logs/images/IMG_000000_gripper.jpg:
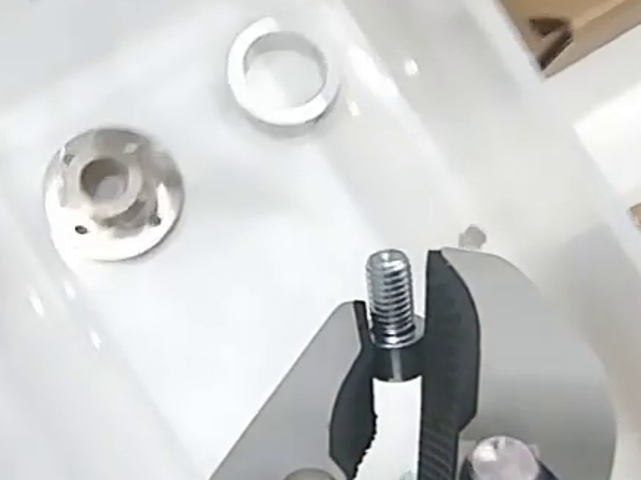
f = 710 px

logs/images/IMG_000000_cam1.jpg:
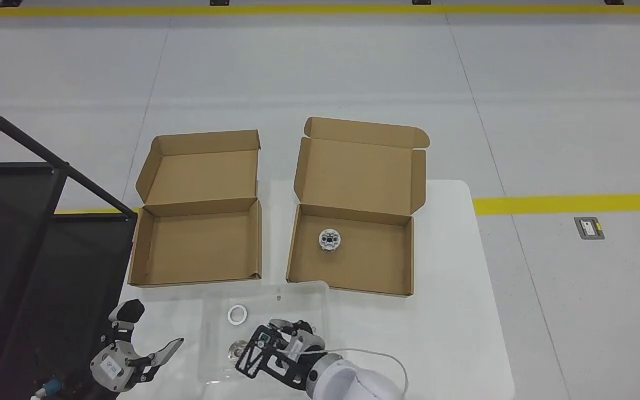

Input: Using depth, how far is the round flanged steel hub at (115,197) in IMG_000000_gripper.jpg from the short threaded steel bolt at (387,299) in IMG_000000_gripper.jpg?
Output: About 22.4 cm.
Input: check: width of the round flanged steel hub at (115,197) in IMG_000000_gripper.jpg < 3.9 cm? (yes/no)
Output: No.
